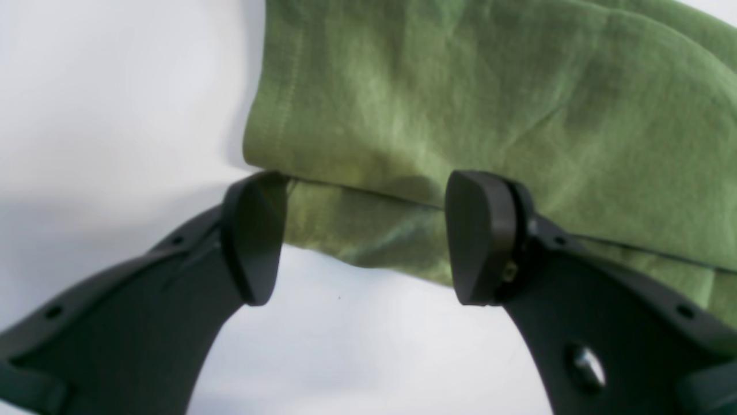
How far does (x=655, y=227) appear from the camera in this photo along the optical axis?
0.396ft

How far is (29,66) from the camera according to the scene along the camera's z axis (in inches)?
6.19

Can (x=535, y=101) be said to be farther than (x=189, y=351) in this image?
Yes

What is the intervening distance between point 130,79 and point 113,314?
0.14 m

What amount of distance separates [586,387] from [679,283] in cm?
9.7

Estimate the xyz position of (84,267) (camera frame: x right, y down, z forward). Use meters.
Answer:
(-0.147, 0.029, 0.156)

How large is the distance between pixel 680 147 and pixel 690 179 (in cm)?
1.3

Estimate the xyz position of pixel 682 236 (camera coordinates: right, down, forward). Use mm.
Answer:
(119, 10, 119)

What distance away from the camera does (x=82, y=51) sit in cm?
15.3

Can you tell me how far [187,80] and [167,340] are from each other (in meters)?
0.13

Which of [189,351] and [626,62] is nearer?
[189,351]

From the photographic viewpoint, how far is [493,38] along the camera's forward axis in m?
0.13

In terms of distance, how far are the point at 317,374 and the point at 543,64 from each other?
0.535ft

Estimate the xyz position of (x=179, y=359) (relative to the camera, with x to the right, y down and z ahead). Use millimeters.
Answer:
(-44, 33, 70)

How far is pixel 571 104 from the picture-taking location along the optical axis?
0.12 meters

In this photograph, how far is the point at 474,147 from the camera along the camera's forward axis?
130 mm

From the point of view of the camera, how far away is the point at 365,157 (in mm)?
128

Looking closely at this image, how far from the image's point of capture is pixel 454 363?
13.4 cm

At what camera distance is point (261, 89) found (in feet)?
0.44

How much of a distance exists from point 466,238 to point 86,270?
0.18 meters
